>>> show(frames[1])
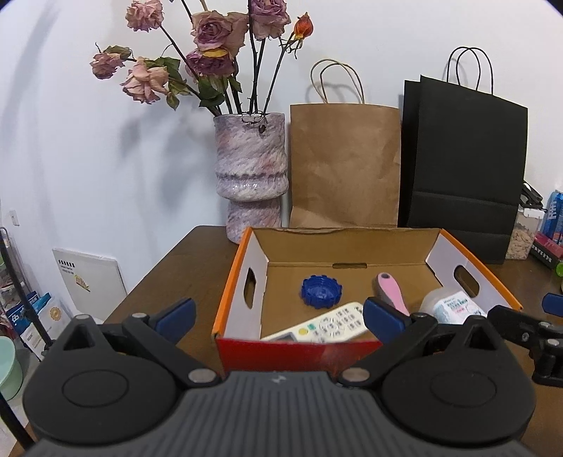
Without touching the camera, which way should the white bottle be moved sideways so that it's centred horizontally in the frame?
left
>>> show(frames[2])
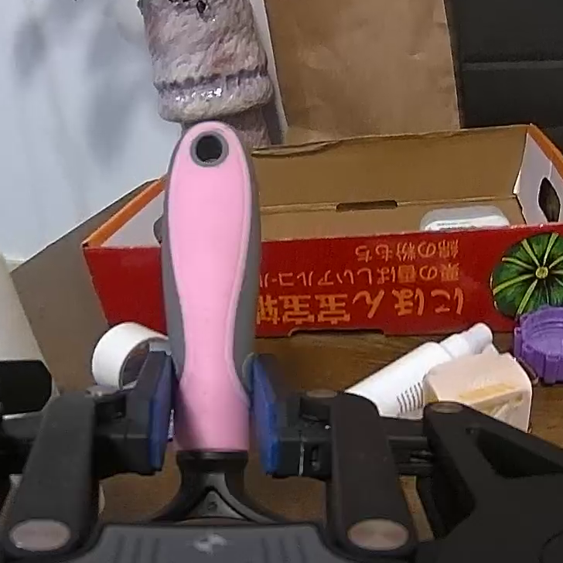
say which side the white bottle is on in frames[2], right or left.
right
